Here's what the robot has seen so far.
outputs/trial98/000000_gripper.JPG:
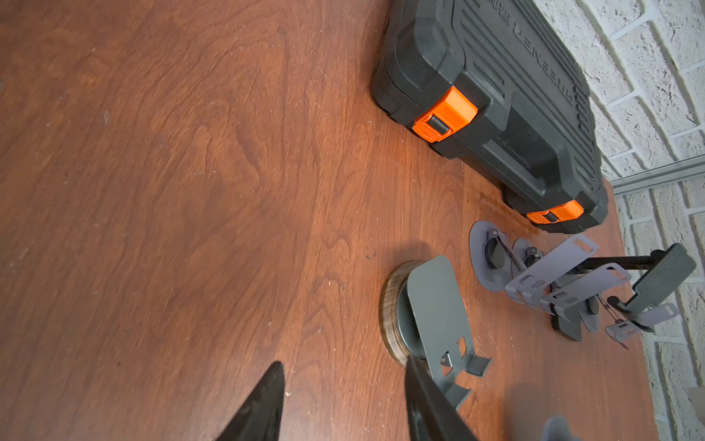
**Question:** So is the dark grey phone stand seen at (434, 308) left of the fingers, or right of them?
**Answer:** right

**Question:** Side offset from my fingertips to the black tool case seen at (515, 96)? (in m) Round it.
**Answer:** right 0.18 m

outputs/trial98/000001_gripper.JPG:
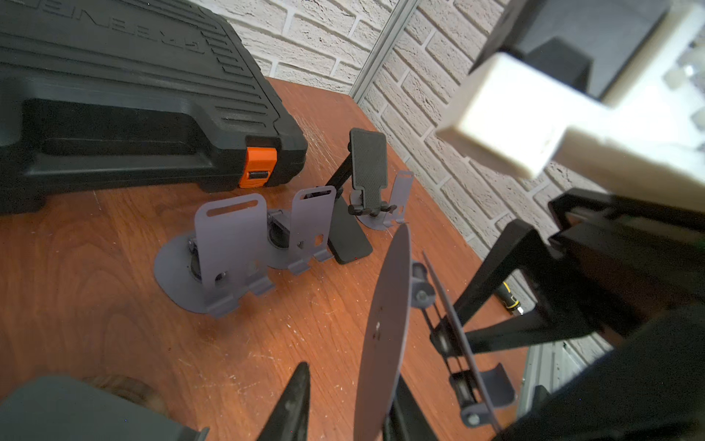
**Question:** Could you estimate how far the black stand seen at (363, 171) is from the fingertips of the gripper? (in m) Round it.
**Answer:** 0.23 m

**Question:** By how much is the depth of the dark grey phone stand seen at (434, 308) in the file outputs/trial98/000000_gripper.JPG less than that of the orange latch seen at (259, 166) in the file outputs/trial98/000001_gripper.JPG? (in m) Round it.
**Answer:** 0.07 m

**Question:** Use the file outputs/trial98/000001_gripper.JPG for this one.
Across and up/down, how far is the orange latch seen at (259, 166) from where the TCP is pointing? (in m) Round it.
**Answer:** left 0.10 m, then up 0.02 m

